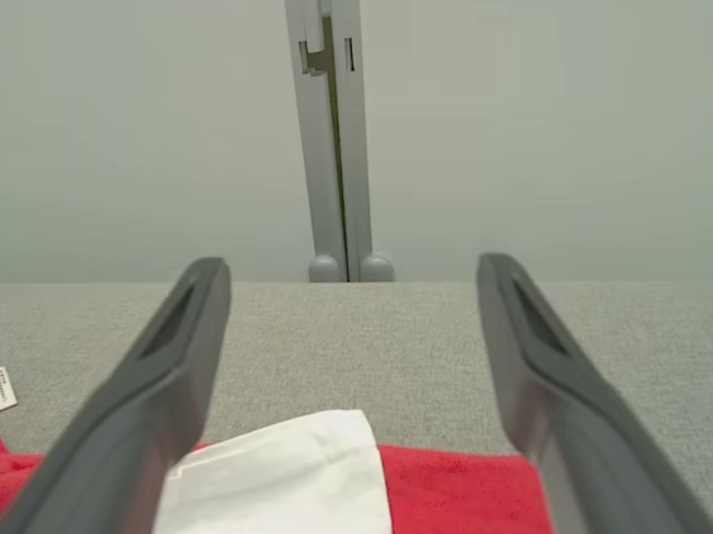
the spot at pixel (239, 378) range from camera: 37 cm.
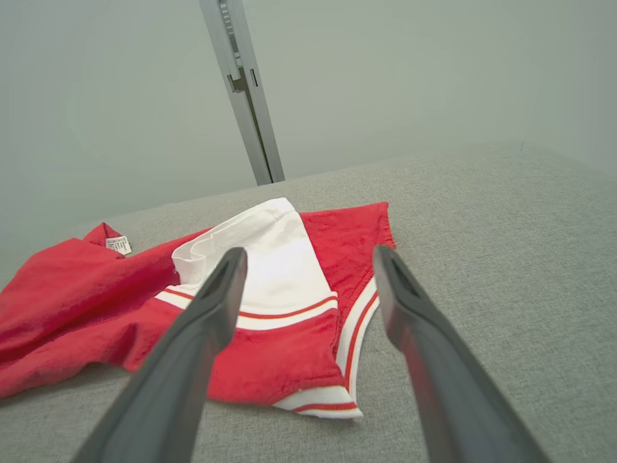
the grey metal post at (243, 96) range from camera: 69 cm.
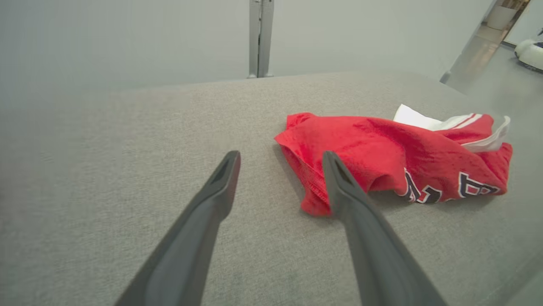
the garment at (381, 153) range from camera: 20 cm.
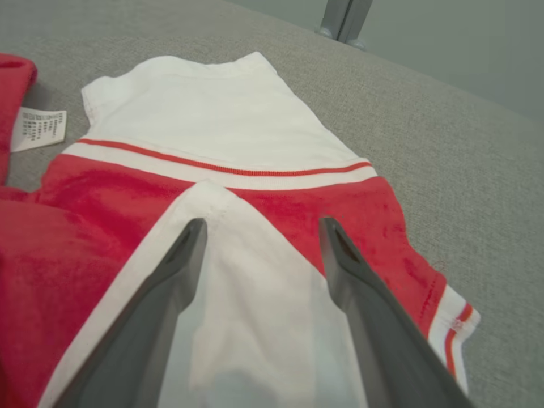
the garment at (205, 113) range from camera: 17 cm.
